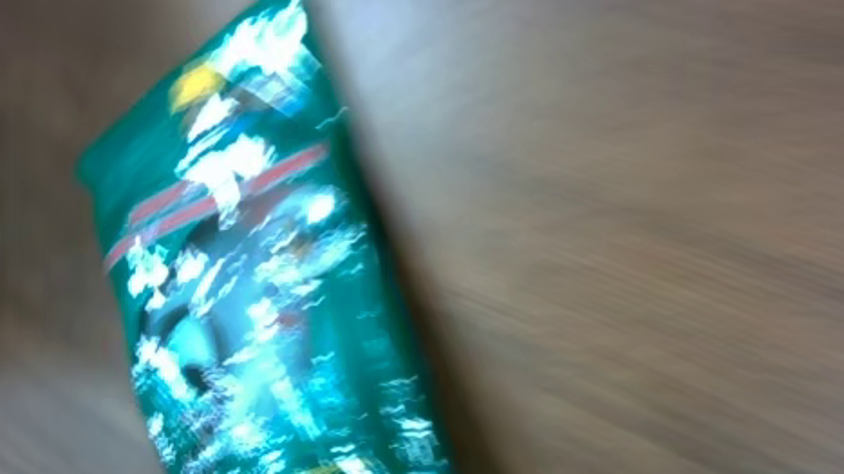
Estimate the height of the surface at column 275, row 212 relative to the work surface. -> 23 millimeters
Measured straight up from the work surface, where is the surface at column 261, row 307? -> 29 millimeters
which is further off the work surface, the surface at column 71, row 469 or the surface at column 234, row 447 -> the surface at column 234, row 447
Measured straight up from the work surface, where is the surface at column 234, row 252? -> 27 millimeters
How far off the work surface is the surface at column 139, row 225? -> 28 millimeters
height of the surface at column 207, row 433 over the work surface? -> 37 millimeters
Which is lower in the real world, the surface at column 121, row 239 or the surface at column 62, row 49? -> the surface at column 62, row 49
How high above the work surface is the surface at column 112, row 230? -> 28 millimeters
